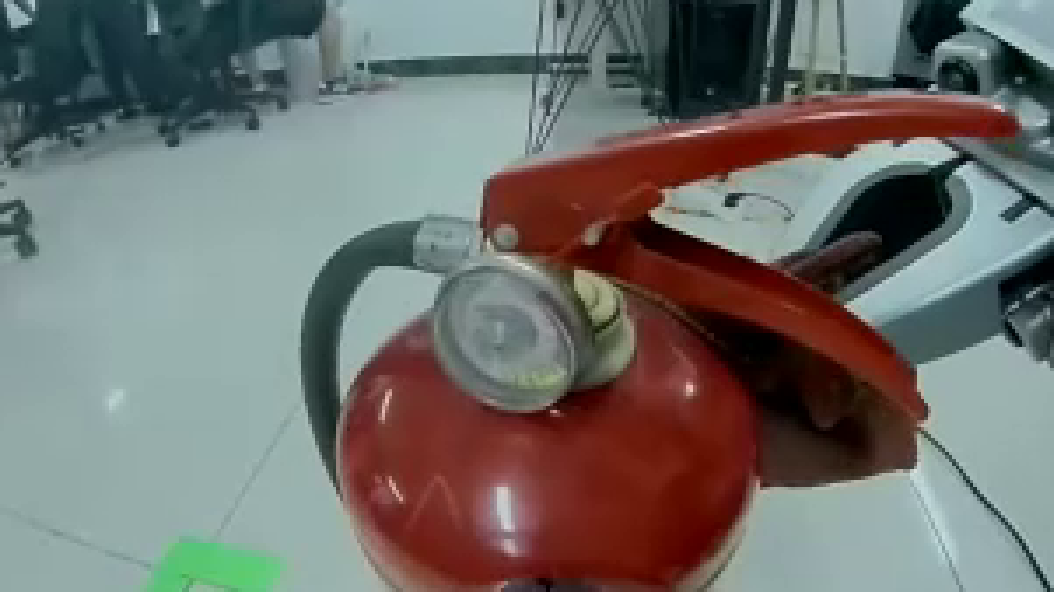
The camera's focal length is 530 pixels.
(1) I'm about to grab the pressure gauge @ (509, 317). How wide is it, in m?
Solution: 0.034m
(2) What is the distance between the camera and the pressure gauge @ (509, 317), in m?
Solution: 0.109m
